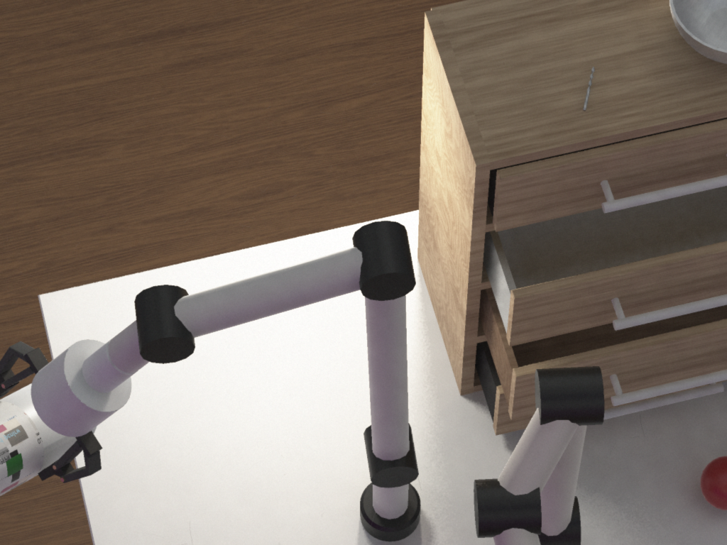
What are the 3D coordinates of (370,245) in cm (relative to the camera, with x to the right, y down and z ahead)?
(0.6, -2.6, 237.3)

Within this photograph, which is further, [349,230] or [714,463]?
[349,230]

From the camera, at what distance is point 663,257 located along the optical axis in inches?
104.24

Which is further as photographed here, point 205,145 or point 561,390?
point 205,145

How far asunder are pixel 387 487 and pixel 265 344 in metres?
0.326

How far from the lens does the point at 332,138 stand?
13.941 feet

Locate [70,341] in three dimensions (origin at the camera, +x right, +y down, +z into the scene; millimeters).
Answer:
(-354, 84, 3023)

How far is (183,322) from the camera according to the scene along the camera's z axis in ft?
7.860

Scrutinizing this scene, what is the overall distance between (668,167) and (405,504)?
20.48 inches

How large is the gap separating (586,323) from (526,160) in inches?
9.70

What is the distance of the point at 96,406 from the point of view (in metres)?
2.480

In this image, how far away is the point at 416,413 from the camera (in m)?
2.973

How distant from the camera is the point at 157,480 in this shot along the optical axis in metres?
2.931

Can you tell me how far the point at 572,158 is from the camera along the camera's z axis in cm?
256.2

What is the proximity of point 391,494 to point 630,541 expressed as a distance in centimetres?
29.5

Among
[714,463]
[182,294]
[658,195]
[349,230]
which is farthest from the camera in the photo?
[349,230]

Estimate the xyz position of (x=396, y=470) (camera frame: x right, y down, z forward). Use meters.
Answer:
(0.036, 0.216, 2.734)

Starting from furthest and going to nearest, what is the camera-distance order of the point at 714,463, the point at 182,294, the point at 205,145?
the point at 205,145
the point at 714,463
the point at 182,294

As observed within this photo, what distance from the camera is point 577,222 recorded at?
9.157ft

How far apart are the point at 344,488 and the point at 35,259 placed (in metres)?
1.344

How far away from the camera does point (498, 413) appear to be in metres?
2.888

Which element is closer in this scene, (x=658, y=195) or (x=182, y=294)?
(x=182, y=294)

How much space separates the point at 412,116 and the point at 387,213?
200 mm
